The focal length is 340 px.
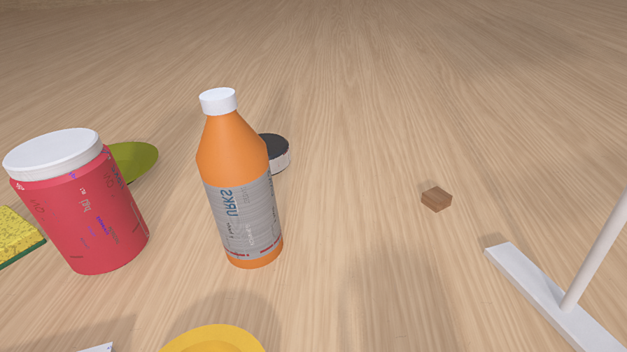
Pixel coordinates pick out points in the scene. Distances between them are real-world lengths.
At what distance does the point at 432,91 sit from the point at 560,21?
31.31 inches

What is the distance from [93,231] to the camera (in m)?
0.338

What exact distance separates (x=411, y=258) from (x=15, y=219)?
1.596 feet

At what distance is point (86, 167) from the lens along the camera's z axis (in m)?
0.317

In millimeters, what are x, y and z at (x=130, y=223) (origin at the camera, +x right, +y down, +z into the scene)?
(-201, 53, 370)

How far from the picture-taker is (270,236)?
35.2 centimetres

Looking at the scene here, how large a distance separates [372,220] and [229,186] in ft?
0.622

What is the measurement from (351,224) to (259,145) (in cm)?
16.4

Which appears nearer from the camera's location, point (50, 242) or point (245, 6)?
point (50, 242)

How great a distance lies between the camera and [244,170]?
0.295 meters

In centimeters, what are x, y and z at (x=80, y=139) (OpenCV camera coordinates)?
(-22.8, -3.6, 33.0)

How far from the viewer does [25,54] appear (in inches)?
53.84

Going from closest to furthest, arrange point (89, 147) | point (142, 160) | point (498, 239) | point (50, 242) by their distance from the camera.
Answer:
point (89, 147) < point (498, 239) < point (50, 242) < point (142, 160)

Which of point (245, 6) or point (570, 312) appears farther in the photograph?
point (245, 6)

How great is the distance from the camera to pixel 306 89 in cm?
79.5

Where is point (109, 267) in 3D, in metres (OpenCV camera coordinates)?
(-0.221, 0.100, 0.365)

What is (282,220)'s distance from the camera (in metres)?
0.424

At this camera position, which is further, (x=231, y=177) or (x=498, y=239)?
(x=498, y=239)

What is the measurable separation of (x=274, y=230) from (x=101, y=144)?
19.5 centimetres

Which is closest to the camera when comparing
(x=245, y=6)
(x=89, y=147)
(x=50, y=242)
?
(x=89, y=147)

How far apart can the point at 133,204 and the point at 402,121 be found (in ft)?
1.506

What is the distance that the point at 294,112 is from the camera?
69.4 centimetres

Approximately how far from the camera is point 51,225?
1.064ft
